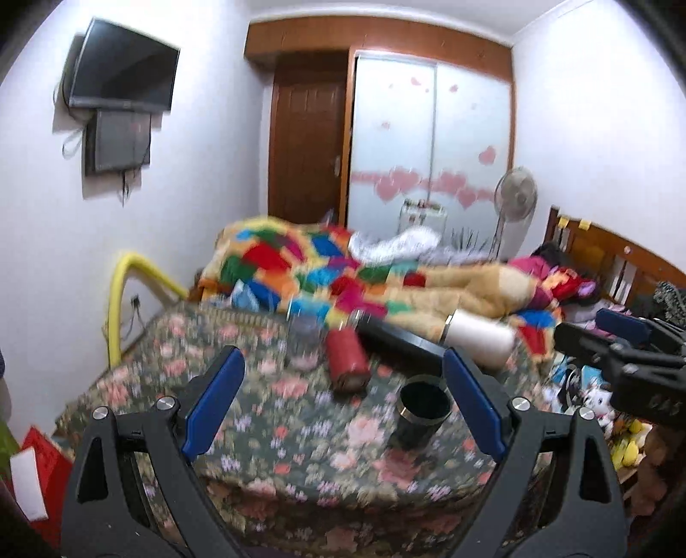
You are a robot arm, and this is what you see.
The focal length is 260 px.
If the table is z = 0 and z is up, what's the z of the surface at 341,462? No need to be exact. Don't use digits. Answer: zero inches
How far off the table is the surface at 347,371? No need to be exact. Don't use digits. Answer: two inches
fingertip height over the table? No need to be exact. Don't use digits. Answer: ten inches
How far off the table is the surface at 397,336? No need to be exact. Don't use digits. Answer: two inches
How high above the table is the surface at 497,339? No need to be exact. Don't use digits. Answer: three inches
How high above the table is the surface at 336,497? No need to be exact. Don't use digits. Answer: zero inches
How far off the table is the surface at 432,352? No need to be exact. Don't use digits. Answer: two inches
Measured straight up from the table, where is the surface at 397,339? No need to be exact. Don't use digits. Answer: two inches
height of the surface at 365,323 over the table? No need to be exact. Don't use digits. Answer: two inches
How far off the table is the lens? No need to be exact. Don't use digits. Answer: thirteen inches
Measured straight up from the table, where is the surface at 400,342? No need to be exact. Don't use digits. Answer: two inches
